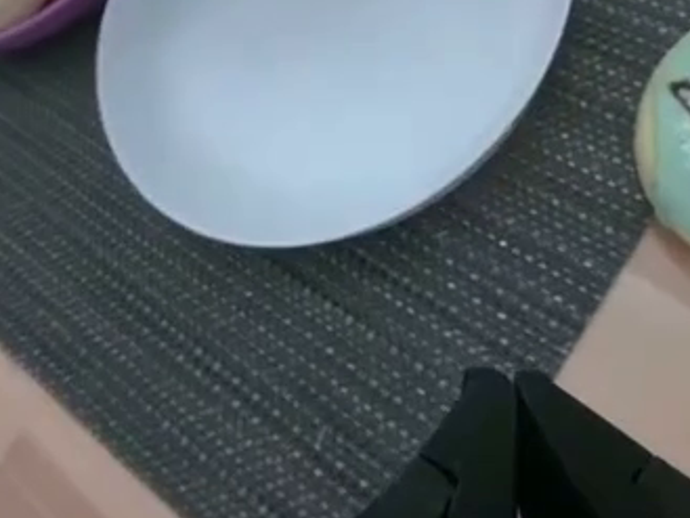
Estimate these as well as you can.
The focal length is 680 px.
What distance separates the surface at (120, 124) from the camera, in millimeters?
Approximately 291 mm
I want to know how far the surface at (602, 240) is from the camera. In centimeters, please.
Approximately 21.7 cm
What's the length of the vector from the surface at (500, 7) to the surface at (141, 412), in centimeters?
Approximately 20.6 cm
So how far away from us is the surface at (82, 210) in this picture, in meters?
Approximately 0.318 m
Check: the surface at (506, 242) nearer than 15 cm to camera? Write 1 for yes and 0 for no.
0
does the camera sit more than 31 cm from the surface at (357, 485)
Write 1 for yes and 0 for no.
0
